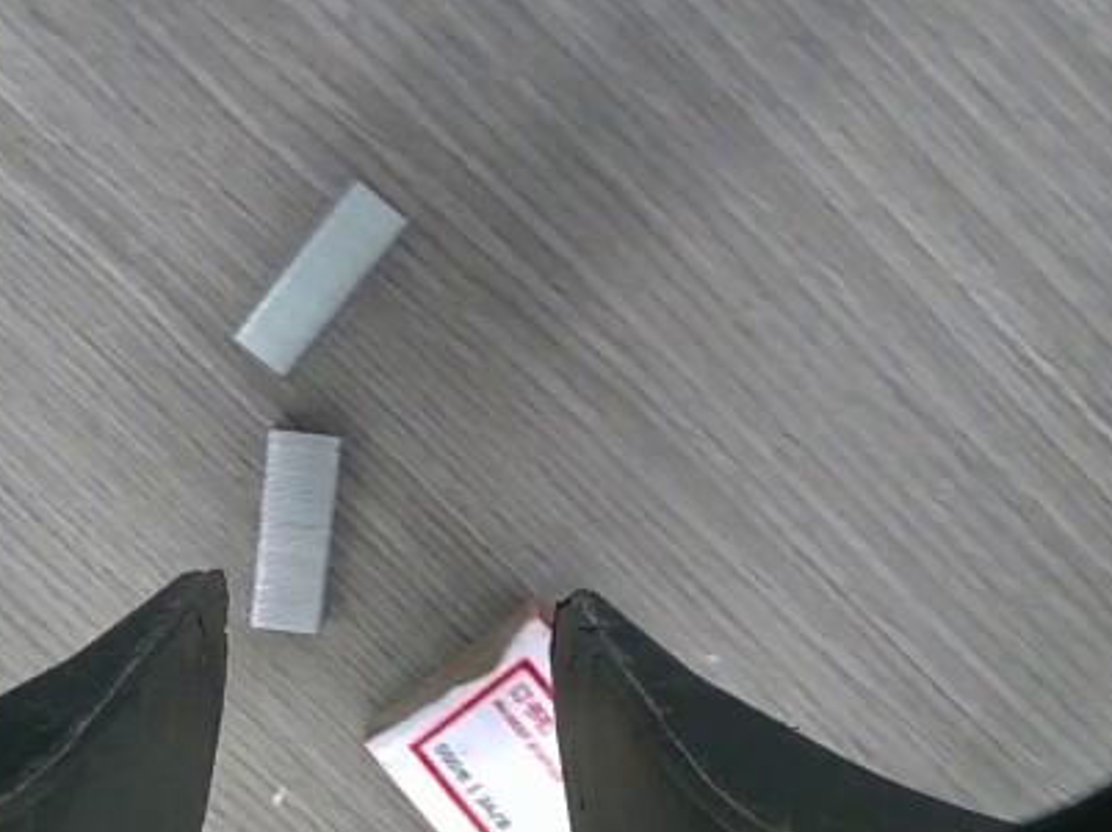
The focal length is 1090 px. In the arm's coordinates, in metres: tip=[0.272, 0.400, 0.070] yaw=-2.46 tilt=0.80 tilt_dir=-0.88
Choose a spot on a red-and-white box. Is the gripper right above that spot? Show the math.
Red-and-white box: pixel (471, 753)
Where the gripper would land: (392, 554)
Error right in the image ≈ 0.014 m
Error up in the image ≈ -0.035 m
Image right, in the arm's axes = (cos(yaw), sin(yaw)) = (cos(-2.46), sin(-2.46)) = (-0.777, -0.630)
Image up, in the arm's axes = (-sin(yaw), cos(yaw)) = (0.630, -0.777)
Move = error right × image right + error up × image up = 0.014 × (-0.777, -0.630) + (-0.035) × (0.630, -0.777) = (-0.033, 0.018) m
New position = tip + move = (0.272, 0.400) + (-0.033, 0.018) = (0.239, 0.418) m
Length of the move = √((-0.033)² + 0.018²) = 0.038 m
Lined up (within 0.02 m)? 0.038 ≥ 0.02, so no
